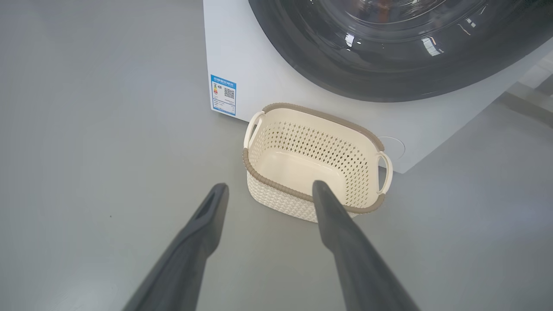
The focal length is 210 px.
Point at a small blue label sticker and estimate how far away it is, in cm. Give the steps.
Position in the image: (223, 95)
Edge pixels: (211, 95), (236, 95)
Apparent size = 236 - 211 = 25 px
Actual size ≈ 6.5 cm
Distance = focal length * actual size / apparent size = 210 * 6.5 / 25 = 54.6 cm
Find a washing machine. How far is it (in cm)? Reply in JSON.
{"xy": [259, 52], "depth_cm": 41.3}
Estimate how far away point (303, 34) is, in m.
0.348
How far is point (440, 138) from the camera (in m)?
0.457
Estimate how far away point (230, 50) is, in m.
0.425
